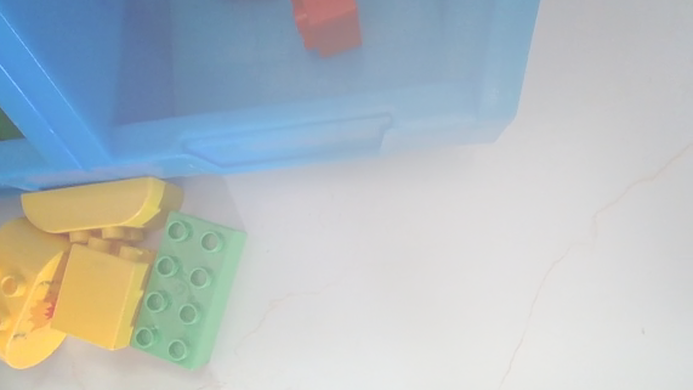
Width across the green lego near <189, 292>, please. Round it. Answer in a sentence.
That'd be about 4 cm.
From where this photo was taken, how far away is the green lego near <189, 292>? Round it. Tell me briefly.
Somewhere near 21 cm.
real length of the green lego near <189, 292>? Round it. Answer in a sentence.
It measures roughly 6 cm.
